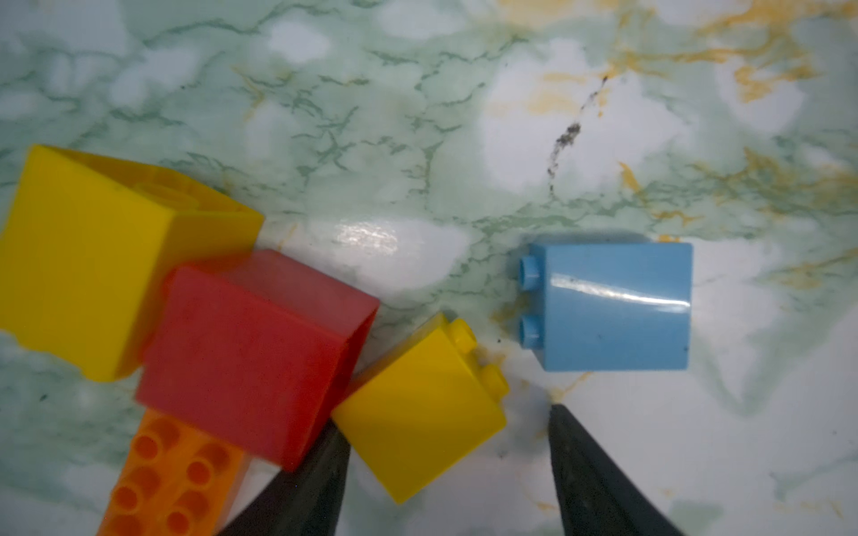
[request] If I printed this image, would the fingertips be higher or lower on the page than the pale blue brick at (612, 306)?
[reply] Lower.
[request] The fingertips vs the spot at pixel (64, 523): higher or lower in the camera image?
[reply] Higher.
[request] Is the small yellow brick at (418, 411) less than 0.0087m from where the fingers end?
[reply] No.
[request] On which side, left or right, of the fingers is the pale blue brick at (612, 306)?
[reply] right
